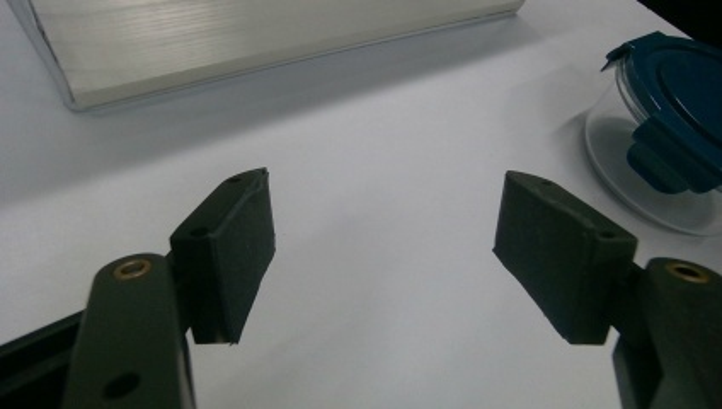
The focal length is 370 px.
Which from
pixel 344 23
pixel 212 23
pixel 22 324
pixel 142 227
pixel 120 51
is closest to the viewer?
pixel 22 324

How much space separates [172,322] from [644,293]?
8.4 centimetres

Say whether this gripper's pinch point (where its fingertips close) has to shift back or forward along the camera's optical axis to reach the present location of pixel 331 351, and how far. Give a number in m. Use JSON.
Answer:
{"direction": "forward", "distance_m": 0.059}

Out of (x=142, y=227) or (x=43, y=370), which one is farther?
(x=142, y=227)

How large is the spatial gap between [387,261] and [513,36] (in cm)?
28.3

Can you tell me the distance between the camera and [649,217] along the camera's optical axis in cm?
26.0

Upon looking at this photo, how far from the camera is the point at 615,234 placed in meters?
0.07

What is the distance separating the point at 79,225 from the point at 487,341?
0.672ft

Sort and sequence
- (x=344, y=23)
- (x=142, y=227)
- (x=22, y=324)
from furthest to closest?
(x=344, y=23) → (x=142, y=227) → (x=22, y=324)

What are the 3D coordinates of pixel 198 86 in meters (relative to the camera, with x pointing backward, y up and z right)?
(-0.232, 0.075, -0.103)

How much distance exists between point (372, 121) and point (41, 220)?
18.6 cm

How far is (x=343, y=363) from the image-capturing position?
16.5cm

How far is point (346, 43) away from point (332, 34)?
12 mm

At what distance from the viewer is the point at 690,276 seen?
67mm

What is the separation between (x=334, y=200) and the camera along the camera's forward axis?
21.1 centimetres

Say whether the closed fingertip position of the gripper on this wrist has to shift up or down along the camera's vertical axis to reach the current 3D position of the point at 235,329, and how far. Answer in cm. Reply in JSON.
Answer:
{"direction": "down", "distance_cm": 3.2}

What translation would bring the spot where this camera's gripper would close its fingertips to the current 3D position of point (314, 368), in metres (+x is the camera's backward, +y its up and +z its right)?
(-0.054, -0.076, -0.025)

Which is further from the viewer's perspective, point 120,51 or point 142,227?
point 120,51

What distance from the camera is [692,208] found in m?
0.27

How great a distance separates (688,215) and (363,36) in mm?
276

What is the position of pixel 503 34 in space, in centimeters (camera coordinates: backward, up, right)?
(-35.3, 16.3, 13.6)

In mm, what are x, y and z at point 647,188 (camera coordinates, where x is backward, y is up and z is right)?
(-273, 12, 214)

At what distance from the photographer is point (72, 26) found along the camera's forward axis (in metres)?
0.22

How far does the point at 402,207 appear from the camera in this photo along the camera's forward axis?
0.720 feet

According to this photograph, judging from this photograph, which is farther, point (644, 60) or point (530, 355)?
point (644, 60)

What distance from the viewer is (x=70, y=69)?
200 millimetres

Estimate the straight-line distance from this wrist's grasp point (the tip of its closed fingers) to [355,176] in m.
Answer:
0.12
